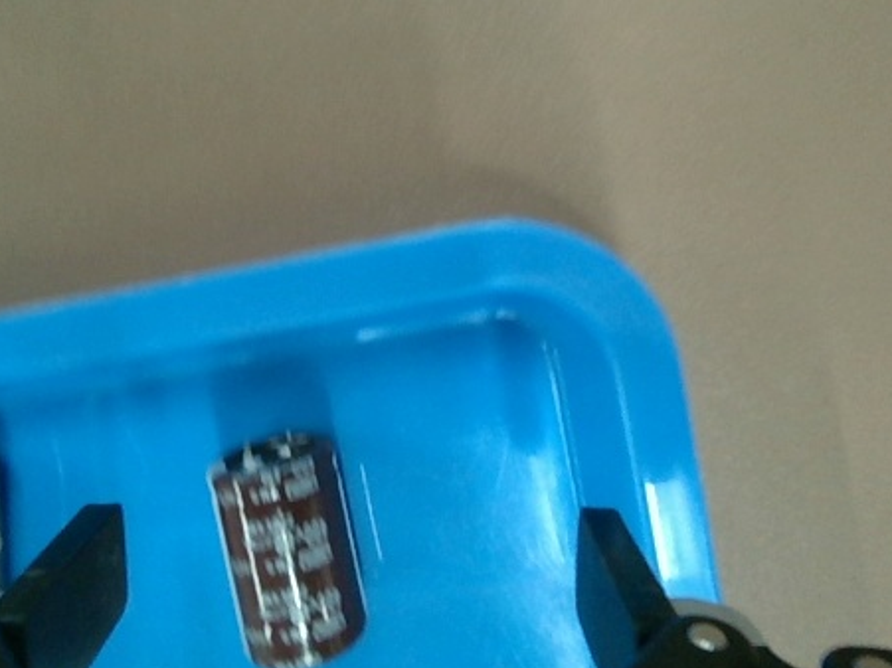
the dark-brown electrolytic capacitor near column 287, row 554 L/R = Left.
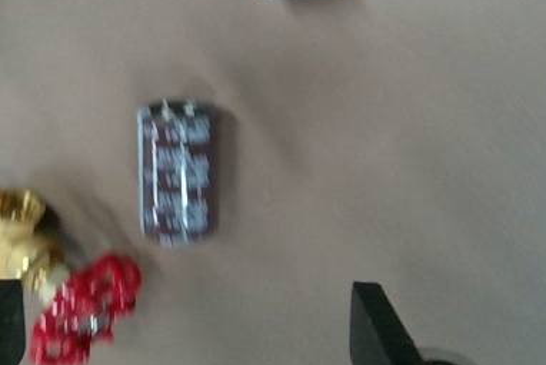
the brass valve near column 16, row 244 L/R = Left.
